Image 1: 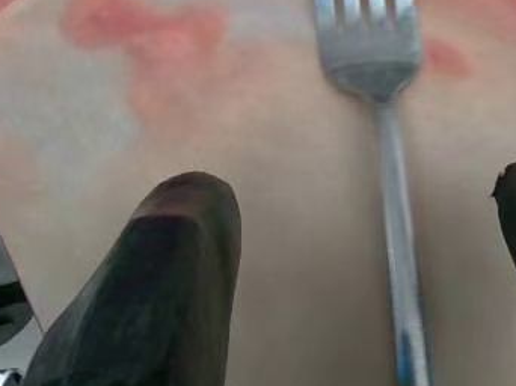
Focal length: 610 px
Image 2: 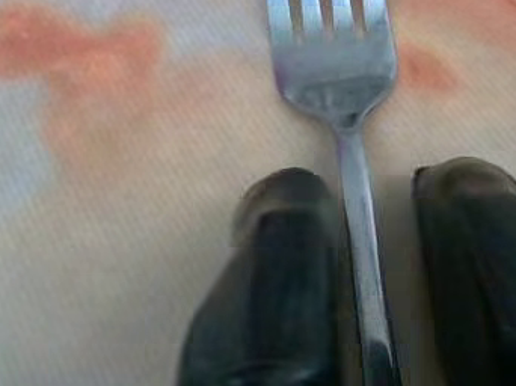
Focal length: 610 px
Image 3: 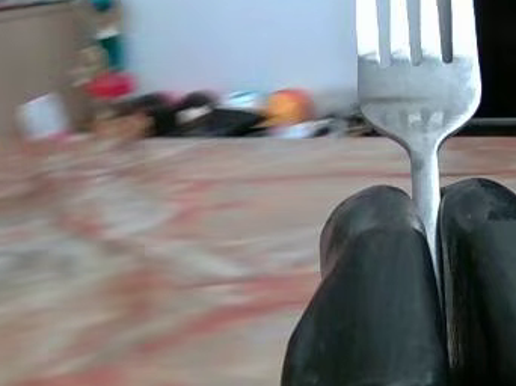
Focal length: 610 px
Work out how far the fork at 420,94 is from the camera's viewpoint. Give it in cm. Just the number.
11.3
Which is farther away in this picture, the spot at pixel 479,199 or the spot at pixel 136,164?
spot at pixel 136,164
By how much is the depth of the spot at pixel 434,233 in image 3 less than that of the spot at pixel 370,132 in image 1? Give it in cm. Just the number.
3.2
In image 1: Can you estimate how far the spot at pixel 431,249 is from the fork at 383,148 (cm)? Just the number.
2.4
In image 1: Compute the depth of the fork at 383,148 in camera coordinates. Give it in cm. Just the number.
12.6
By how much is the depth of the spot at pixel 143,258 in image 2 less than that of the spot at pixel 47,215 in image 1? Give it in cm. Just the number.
2.8
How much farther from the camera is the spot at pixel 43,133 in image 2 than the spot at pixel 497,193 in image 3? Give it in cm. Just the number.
3.3
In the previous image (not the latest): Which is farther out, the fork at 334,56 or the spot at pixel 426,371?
fork at 334,56
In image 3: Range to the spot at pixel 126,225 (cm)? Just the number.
60.2
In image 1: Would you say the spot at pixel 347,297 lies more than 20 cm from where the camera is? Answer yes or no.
No
